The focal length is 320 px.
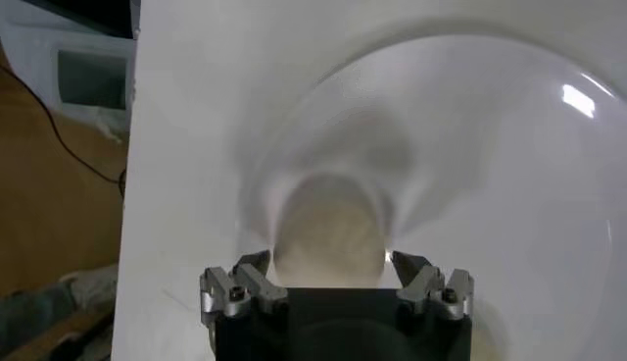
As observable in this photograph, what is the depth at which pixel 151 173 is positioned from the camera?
0.26 m

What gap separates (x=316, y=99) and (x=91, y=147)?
909 millimetres

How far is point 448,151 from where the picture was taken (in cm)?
23.8

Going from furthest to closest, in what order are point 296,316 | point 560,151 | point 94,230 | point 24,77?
1. point 94,230
2. point 24,77
3. point 560,151
4. point 296,316

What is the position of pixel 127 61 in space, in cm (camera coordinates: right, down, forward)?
(-44.3, -28.1, 74.4)

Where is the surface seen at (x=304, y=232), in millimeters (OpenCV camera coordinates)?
(-10, 38, 243)

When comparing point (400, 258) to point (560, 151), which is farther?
point (560, 151)

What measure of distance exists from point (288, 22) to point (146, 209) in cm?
18.5

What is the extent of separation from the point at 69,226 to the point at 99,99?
15.60 inches

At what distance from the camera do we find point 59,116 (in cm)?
84.7

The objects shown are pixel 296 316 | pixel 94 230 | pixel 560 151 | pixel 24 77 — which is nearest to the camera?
pixel 296 316

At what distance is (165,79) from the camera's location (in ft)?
0.82

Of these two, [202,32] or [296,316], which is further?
[202,32]

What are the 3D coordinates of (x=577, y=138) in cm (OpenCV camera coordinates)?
(18.8, -3.1, 23.0)

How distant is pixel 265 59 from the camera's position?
245 millimetres

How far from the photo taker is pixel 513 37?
23.5 cm

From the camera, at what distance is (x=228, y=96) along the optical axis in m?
0.25

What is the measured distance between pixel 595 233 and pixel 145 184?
34.8cm

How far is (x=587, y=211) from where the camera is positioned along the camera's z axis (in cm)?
23.6

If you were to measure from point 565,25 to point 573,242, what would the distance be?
16.1 centimetres

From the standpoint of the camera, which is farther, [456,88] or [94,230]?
[94,230]

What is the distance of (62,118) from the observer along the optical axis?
33.66 inches

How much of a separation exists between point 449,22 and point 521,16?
0.05m
